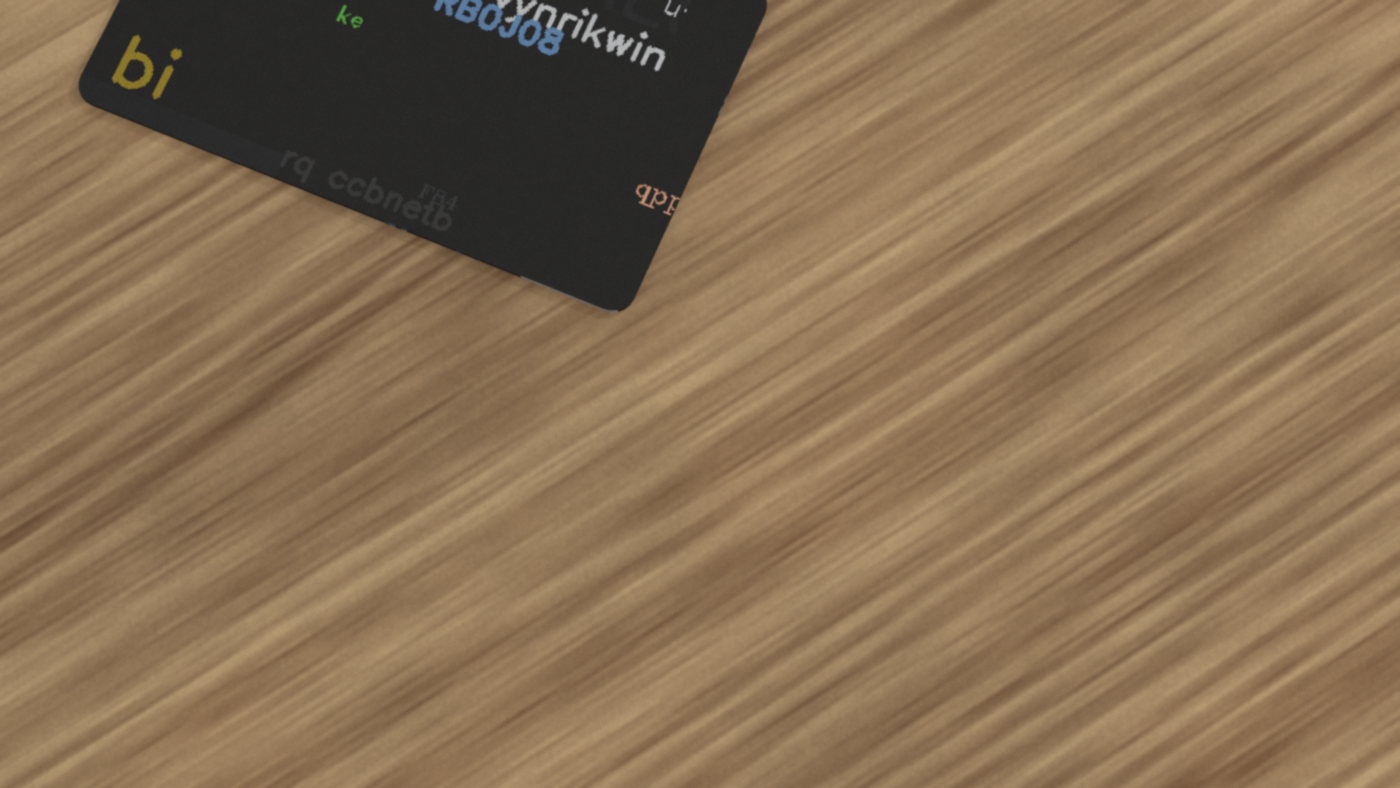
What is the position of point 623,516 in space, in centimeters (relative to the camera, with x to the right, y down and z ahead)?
(-1.1, 1.7, 57.7)

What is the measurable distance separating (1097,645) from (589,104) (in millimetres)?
106

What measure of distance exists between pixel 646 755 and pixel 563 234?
0.249 feet

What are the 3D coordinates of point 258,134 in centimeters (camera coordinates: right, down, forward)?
(-6.3, -3.7, 59.5)

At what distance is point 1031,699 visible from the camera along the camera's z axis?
0.57 meters

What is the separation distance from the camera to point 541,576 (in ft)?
1.89

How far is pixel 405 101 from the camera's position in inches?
23.49

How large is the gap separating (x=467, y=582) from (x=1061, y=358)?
3.48 inches

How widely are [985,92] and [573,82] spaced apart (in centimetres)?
5.9

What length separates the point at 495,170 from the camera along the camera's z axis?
0.59m

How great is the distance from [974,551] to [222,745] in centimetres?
10.6

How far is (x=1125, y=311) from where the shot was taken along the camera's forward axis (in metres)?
0.59

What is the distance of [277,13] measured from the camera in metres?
0.60

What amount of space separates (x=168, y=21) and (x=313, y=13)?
0.068 feet

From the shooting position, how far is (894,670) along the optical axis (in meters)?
0.57

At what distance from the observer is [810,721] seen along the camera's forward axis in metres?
0.57

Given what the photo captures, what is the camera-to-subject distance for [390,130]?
59.5cm

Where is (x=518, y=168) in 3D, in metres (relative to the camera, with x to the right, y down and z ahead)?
(-0.026, -0.032, 0.593)
